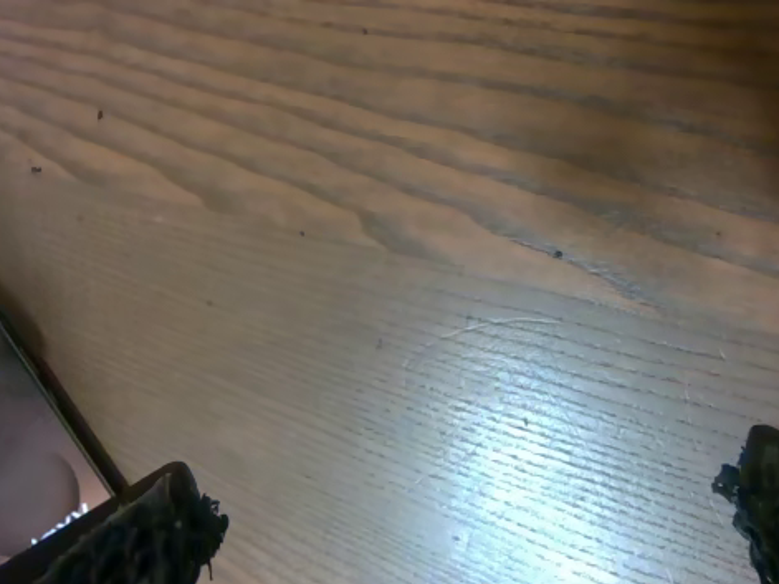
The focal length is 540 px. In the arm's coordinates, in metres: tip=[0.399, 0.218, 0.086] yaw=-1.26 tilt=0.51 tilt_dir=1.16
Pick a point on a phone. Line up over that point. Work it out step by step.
Phone: pixel (19, 477)
Spot straight below the gripper: (558, 372)
Gap right in the picture ≈ -0.295 m
Gap up in the picture ≈ -0.088 m
Picture right, in the arm's axes = (cos(yaw), sin(yaw)) = (cos(-1.26), sin(-1.26)) = (0.306, -0.952)
Picture up, in the arm's axes = (-sin(yaw), cos(yaw)) = (0.952, 0.306)
Move = gap right × picture right + gap up × picture up = -0.295 × (0.306, -0.952) + (-0.088) × (0.952, 0.306) = (-0.174, 0.254) m
Goal = tip + move = (0.399, 0.218) + (-0.174, 0.254) = (0.225, 0.472) m
Distance to move = √((-0.174)² + 0.254²) = 0.308 m
Lined up already (within 0.02 m)? 0.308 ≥ 0.02, so no
